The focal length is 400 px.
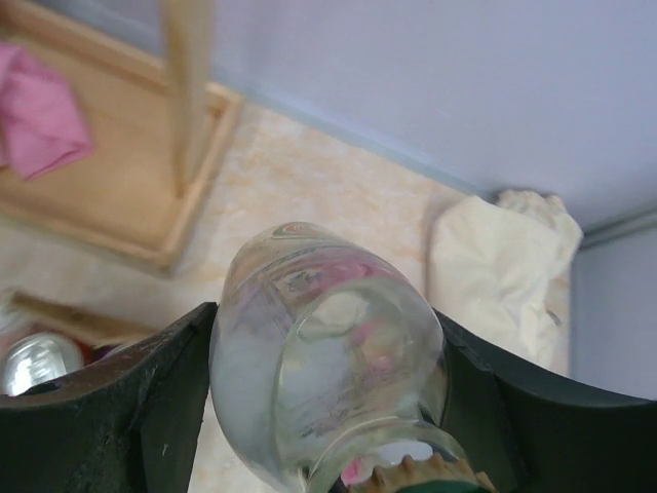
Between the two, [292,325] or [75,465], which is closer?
[75,465]

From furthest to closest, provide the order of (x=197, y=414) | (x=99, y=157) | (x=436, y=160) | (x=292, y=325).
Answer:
1. (x=436, y=160)
2. (x=99, y=157)
3. (x=197, y=414)
4. (x=292, y=325)

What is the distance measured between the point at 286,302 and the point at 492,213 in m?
0.513

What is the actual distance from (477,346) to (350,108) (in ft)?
1.731

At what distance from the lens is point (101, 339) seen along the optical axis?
0.300 m

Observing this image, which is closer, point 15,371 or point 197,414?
point 197,414

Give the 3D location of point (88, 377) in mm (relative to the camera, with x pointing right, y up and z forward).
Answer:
(-47, -25, 78)

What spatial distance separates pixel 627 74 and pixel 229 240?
0.485 meters

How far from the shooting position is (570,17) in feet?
1.296

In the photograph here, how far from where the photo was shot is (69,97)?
44.4cm

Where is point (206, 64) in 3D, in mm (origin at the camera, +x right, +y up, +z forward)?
(-96, 146, 315)

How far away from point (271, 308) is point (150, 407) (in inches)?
1.25

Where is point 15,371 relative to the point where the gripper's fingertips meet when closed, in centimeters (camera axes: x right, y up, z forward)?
(-22.5, -6.9, 14.2)

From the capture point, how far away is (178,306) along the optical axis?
448 mm

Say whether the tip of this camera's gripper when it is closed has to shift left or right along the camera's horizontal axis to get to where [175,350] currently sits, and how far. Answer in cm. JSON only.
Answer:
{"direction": "left", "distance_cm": 3.3}

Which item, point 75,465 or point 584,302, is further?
point 584,302

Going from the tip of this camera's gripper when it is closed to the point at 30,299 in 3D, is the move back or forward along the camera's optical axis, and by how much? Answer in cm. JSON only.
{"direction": "forward", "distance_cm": 14.5}

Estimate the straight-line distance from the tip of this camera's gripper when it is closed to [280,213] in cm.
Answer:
38.2

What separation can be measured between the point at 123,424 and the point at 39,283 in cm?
42.9

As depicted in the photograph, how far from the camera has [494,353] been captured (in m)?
0.092

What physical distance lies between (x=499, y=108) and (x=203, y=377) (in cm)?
52.2

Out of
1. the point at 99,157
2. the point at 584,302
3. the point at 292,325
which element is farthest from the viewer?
the point at 584,302

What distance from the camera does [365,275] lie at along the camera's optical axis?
95mm

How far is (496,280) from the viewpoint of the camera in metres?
0.537

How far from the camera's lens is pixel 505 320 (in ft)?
1.734

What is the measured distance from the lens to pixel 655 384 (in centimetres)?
53.5

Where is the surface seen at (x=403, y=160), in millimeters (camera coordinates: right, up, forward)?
(116, 136, 615)
